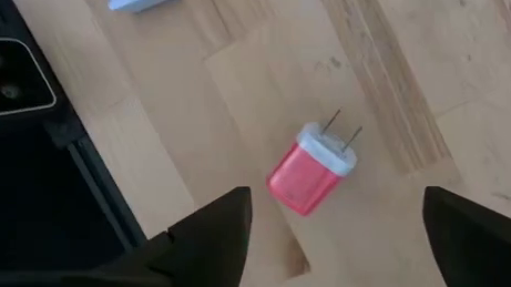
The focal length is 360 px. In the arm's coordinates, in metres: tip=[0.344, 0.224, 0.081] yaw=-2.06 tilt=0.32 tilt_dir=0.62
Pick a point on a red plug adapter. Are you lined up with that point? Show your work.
Red plug adapter: pixel (318, 161)
Spot straight below the gripper: (366, 147)
Error right in the image ≈ -0.017 m
Error up in the image ≈ -0.001 m
Image right, in the arm's axes = (cos(yaw), sin(yaw)) = (cos(-2.06), sin(-2.06)) = (-0.470, -0.883)
Image up, in the arm's axes = (-sin(yaw), cos(yaw)) = (0.883, -0.470)
Move = error right × image right + error up × image up = -0.017 × (-0.470, -0.883) + (-0.001) × (0.883, -0.470) = (0.007, 0.015) m
Goal = tip + move = (0.344, 0.224) + (0.007, 0.015) = (0.351, 0.239) m
Length of the move = √(0.007² + 0.015²) = 0.017 m
Lined up (within 0.02 m)? 0.017 < 0.02, so yes
